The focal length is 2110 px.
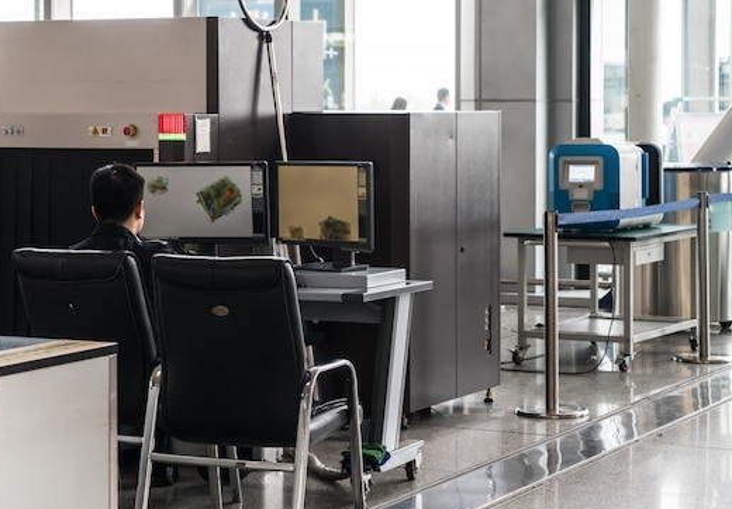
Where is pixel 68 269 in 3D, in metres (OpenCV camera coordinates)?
(-0.89, 0.04, 6.26)

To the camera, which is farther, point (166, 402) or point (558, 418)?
point (558, 418)

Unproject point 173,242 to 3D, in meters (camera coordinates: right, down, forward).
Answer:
(-0.68, -0.04, 7.43)

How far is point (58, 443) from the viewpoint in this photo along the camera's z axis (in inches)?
185

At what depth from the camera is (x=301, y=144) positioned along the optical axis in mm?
8610

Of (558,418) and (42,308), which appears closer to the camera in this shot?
(42,308)

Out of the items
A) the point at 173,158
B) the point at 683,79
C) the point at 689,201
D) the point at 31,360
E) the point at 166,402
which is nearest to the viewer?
the point at 31,360

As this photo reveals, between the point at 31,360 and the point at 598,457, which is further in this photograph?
the point at 598,457

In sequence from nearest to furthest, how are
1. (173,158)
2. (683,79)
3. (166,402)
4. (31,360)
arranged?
(31,360), (166,402), (173,158), (683,79)

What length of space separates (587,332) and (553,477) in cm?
376

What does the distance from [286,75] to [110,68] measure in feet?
2.53

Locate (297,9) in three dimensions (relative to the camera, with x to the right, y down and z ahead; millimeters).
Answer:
(-538, -1935, 16577)

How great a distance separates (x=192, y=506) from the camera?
22.7 ft

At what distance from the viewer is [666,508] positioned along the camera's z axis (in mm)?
6772

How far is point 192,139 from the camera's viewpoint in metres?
7.66

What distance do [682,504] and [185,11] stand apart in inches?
425

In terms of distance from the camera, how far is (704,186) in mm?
12489

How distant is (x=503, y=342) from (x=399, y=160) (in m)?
4.05

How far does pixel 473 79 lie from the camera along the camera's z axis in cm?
1550

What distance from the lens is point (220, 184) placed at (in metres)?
7.36

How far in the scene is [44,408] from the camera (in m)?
4.61

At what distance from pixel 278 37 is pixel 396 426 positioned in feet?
6.21

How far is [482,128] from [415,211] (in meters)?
0.83
